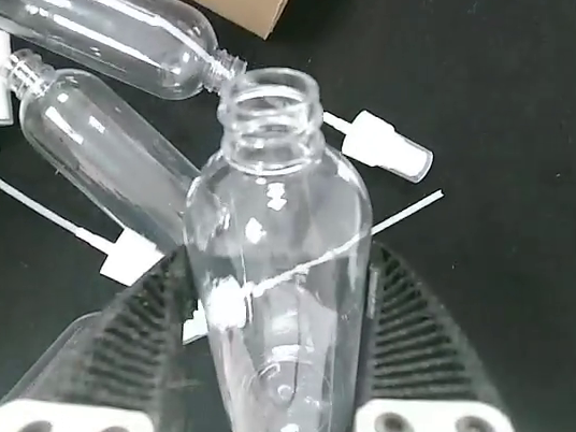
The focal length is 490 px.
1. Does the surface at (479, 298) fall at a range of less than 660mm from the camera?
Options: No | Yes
Yes
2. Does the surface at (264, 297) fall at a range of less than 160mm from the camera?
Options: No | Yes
Yes
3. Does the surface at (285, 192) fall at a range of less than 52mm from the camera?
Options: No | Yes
No
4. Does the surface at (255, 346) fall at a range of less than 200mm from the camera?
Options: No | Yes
Yes
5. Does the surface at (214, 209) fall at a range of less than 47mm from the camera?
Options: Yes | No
No
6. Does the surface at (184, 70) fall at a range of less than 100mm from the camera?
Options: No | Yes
No
